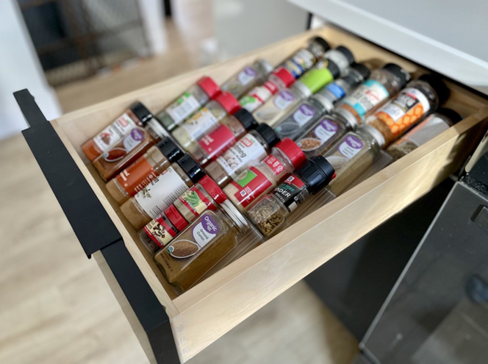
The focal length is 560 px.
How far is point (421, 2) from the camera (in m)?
0.71
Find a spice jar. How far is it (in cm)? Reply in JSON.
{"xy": [202, 245], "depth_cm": 57.9}
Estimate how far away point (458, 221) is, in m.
0.67
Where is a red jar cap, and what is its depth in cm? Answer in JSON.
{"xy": [291, 151], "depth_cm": 64.0}
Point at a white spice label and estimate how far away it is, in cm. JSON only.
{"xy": [161, 192], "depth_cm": 61.4}
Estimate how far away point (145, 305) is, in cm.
49.5
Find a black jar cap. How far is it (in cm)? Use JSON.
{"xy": [317, 173], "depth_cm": 61.1}
